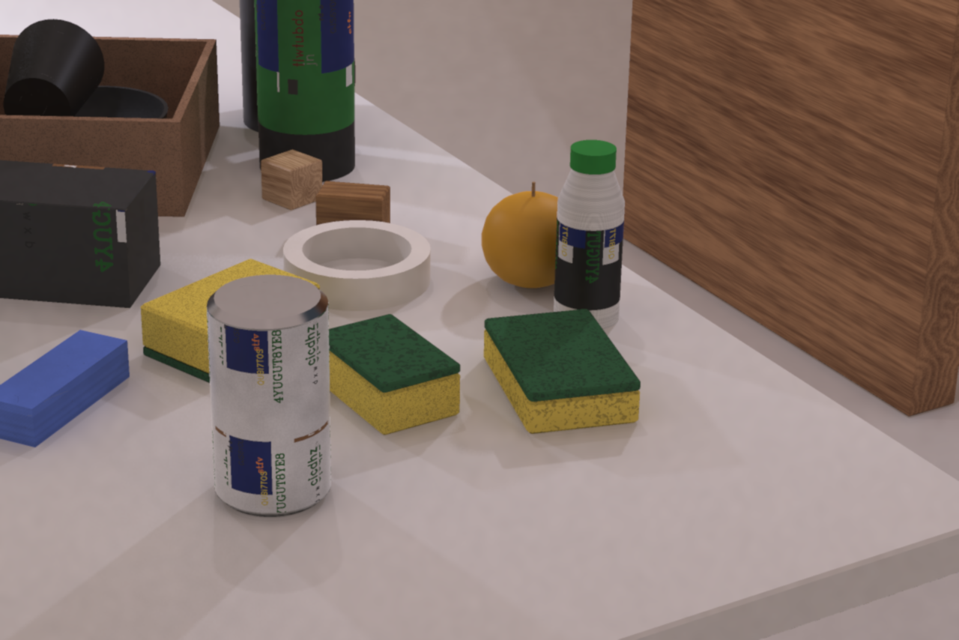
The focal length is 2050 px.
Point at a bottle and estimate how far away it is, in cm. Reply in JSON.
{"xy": [590, 234], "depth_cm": 133.9}
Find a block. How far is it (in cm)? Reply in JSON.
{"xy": [291, 179], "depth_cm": 153.9}
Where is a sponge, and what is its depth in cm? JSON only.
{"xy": [392, 375], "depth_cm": 122.8}
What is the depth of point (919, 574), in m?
1.141
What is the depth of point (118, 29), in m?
1.951
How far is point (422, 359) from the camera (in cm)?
124.7
